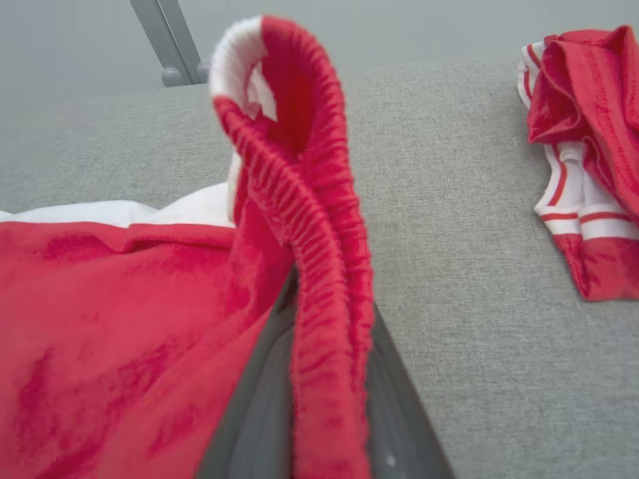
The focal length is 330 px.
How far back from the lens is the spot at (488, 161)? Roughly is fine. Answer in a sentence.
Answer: It's roughly 20 cm from the lens.
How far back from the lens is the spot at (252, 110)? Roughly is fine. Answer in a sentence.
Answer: It's roughly 8 cm from the lens.
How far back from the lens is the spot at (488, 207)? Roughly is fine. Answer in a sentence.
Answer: It's roughly 18 cm from the lens.
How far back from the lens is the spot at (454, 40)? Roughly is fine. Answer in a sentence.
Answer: It's roughly 55 cm from the lens.
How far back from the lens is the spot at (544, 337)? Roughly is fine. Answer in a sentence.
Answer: It's roughly 14 cm from the lens.
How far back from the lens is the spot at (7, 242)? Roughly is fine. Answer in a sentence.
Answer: It's roughly 17 cm from the lens.
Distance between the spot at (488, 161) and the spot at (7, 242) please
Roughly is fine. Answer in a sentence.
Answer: I'd say 28 cm.
